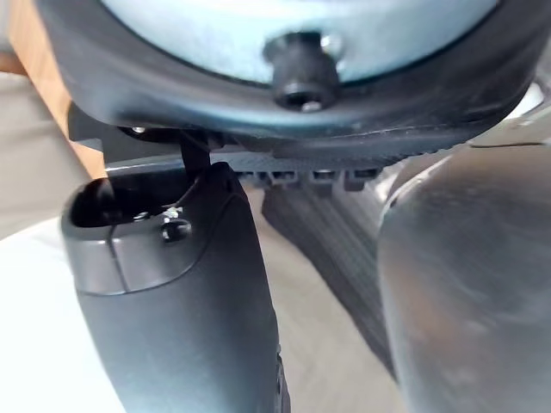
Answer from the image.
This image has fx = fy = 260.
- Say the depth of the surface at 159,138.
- 2.5 inches.
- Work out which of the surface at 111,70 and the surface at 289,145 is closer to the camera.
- The surface at 111,70.
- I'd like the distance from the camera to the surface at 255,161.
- 3.5 inches.
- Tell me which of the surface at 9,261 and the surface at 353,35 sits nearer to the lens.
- The surface at 353,35.
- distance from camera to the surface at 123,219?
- 2.6 inches.
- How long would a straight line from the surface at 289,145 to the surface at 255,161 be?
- 0.9 inches.
